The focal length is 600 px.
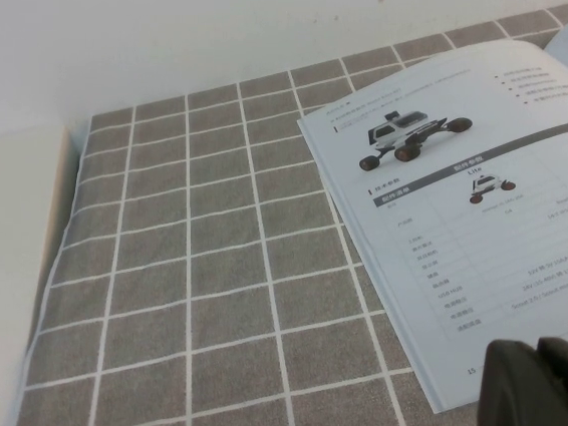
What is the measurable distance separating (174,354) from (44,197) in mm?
170

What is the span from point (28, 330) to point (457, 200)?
23.9 centimetres

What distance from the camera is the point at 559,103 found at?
14.05 inches

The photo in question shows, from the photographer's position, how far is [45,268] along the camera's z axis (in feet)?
1.18

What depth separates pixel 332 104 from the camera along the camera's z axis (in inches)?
16.64

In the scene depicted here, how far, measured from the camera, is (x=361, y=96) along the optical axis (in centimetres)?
41.8

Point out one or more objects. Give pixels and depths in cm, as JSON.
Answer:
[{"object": "white strip", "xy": [13, 285], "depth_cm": 35.1}]

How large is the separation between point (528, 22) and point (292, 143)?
0.686ft

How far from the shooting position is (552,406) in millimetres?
84

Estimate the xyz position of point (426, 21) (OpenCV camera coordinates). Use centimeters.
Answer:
(10.7, -14.4, 46.2)

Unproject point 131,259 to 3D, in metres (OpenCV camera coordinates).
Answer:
(-0.089, 0.027, 0.355)

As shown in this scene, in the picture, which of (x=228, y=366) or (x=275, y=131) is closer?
(x=228, y=366)

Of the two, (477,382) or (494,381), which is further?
(477,382)

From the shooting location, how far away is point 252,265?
0.34 metres

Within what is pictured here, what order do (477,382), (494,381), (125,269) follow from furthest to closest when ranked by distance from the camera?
(125,269) > (477,382) > (494,381)

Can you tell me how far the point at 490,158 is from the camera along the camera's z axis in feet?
1.11

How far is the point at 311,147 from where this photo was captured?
0.40 meters

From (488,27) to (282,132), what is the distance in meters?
0.18
